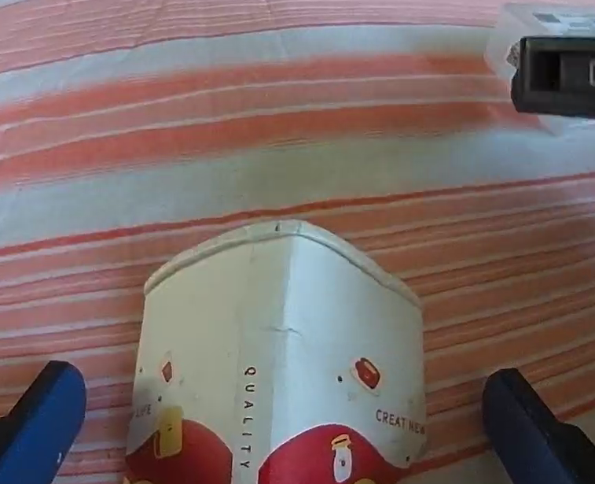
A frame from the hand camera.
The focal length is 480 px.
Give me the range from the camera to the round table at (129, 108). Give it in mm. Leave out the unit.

168

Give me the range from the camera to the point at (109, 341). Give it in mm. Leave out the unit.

115

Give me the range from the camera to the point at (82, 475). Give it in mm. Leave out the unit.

95

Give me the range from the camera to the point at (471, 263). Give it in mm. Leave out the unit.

137

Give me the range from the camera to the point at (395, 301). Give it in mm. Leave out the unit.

114

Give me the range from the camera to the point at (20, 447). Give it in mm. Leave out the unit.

77

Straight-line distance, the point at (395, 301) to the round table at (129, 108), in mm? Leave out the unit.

120

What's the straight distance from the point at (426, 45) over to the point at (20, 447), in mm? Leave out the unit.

217

